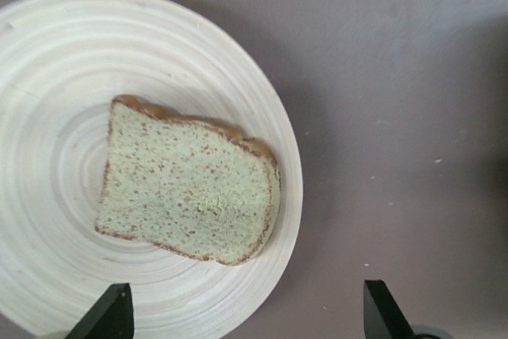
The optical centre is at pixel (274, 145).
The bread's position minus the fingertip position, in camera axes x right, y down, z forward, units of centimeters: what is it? (-5.6, -2.5, 14.5)
